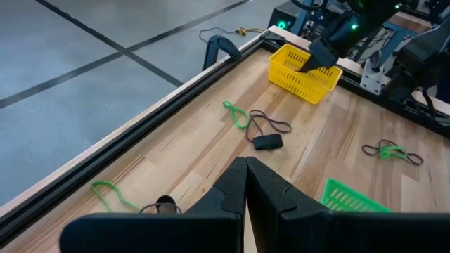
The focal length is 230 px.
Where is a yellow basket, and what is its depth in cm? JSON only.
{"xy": [311, 84], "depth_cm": 48.7}
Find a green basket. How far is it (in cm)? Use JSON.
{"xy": [341, 199], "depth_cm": 31.9}
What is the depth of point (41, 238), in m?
0.249
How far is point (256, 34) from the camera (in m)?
2.800
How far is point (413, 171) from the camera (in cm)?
43.7
